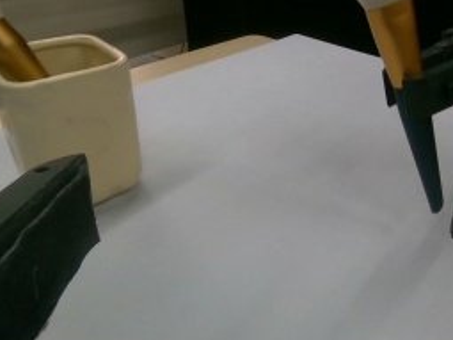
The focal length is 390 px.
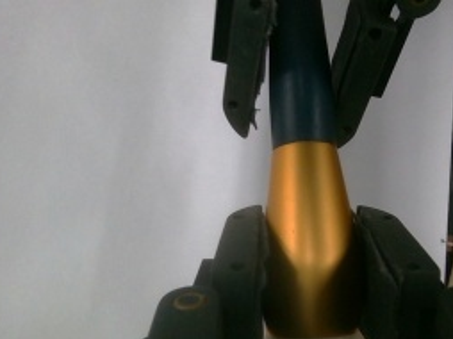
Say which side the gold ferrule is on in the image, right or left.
right
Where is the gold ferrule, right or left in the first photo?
right
